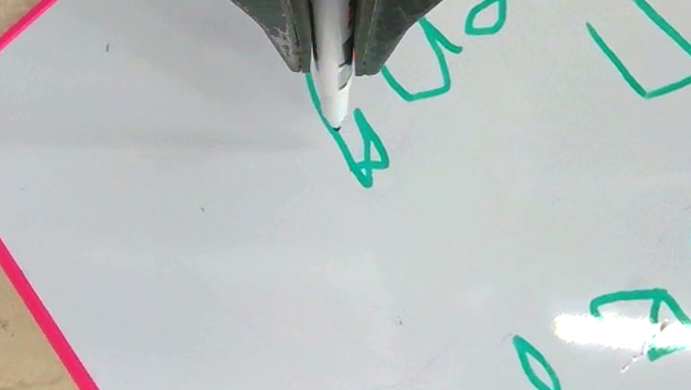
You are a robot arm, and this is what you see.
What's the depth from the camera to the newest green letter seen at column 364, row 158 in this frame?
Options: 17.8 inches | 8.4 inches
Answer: 8.4 inches
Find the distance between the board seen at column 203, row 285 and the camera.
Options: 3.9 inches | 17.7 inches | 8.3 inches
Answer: 8.3 inches
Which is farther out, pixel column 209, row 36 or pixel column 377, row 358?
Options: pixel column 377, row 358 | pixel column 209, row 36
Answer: pixel column 209, row 36
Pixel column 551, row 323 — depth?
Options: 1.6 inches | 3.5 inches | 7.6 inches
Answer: 7.6 inches
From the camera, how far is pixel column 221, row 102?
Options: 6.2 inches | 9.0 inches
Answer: 9.0 inches
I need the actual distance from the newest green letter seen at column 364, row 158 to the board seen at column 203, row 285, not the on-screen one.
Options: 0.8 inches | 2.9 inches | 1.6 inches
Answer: 2.9 inches
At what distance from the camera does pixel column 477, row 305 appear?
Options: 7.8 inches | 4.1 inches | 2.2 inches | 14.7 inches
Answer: 7.8 inches
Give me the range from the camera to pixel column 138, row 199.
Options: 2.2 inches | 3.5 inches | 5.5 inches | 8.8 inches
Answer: 8.8 inches
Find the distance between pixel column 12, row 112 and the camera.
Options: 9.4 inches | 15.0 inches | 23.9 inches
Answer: 9.4 inches
